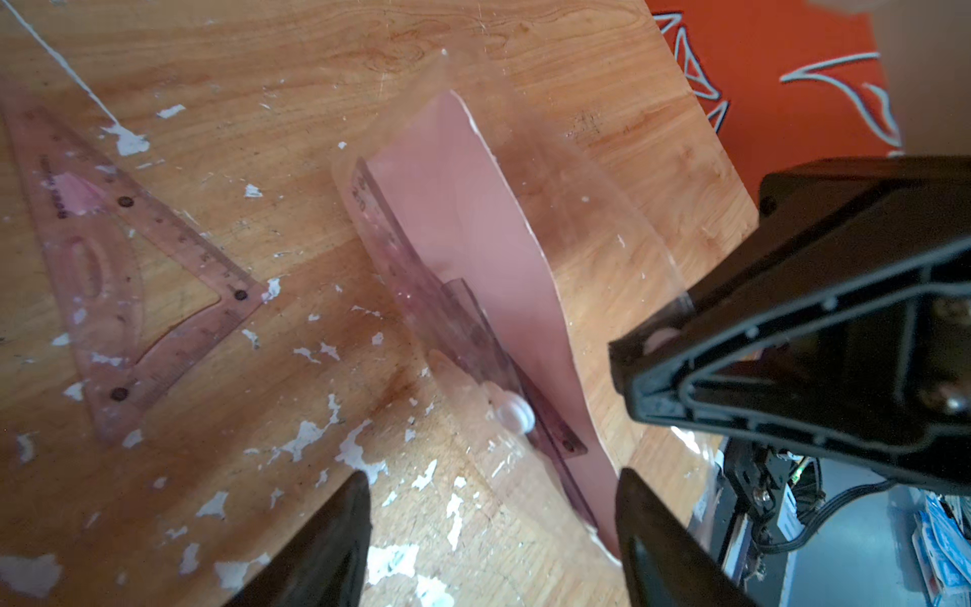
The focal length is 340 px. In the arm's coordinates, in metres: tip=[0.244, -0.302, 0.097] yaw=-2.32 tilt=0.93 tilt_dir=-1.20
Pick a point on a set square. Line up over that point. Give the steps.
Set square: at (105, 273)
Spot straight below the gripper: (404, 460)
Offset right in the image: about -0.118 m
Offset up in the image: about 0.064 m
Image right, in the arm's axes = (cos(yaw), sin(yaw)) = (cos(-2.32), sin(-2.32)) = (-0.681, -0.732)
Image up, in the arm's axes = (-sin(yaw), cos(yaw)) = (0.732, -0.681)
Move = offset right * image right + offset up * image up = -0.118 * (-0.681, -0.732) + 0.064 * (0.732, -0.681) = (0.127, 0.043) m
New position = tip + move = (0.244, -0.302) + (0.127, 0.043) = (0.371, -0.259) m
Distance to move = sqrt(0.127^2 + 0.043^2) = 0.134 m
Lined up before moving (within 0.02 m)? 0.134 >= 0.02, so no
